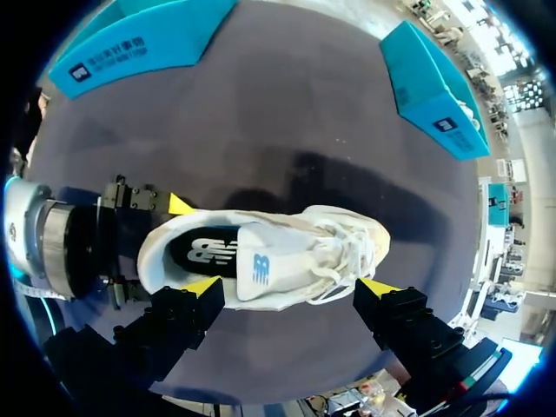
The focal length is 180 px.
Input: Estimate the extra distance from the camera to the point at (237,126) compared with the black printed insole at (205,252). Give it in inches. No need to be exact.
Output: 2 in
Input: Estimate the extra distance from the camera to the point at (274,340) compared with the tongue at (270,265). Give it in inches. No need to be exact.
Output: 4 in
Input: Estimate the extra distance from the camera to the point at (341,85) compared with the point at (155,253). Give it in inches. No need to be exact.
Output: 6 in
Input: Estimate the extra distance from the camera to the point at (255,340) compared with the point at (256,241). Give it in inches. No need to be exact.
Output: 4 in
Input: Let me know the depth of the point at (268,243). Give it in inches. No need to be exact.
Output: 5 in
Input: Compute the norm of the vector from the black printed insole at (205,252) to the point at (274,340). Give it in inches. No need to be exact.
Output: 7 in
